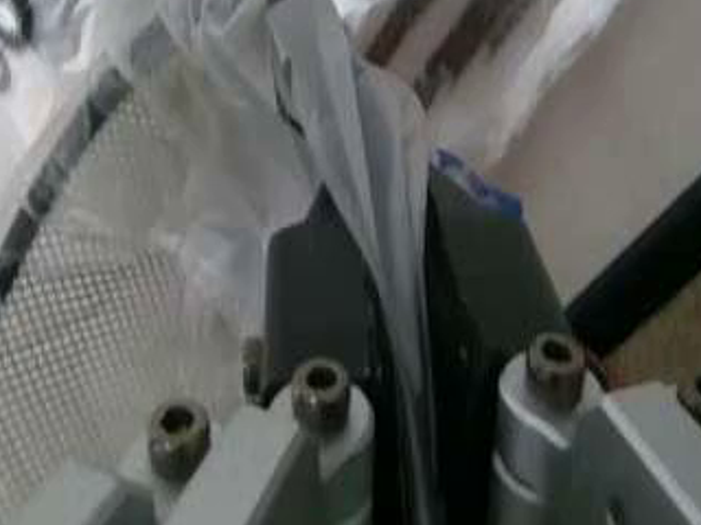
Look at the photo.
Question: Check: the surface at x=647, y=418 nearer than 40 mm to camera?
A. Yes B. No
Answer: B

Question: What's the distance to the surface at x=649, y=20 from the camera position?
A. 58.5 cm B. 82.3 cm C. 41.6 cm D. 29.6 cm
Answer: C

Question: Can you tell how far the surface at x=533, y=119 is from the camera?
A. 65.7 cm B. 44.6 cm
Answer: B

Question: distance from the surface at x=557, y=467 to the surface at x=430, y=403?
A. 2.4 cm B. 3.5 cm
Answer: A

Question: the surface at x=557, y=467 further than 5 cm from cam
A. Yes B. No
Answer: A

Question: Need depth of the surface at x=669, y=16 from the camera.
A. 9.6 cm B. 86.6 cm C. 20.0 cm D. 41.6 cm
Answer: D

